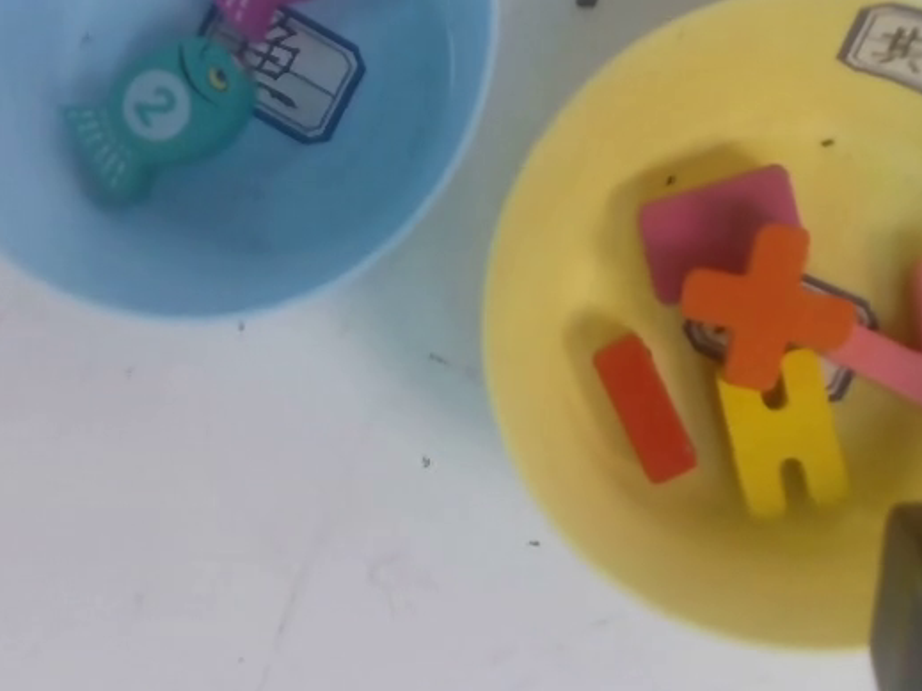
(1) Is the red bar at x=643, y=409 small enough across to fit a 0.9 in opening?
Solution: Yes.
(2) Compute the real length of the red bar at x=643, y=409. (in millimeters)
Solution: 33 mm.
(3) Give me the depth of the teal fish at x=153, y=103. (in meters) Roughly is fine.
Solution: 0.24 m.
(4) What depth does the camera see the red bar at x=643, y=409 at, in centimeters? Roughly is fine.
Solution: 24 cm.
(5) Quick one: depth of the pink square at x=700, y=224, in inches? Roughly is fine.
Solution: 9 in.
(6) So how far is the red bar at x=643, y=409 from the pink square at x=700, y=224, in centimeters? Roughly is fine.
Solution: 4 cm.
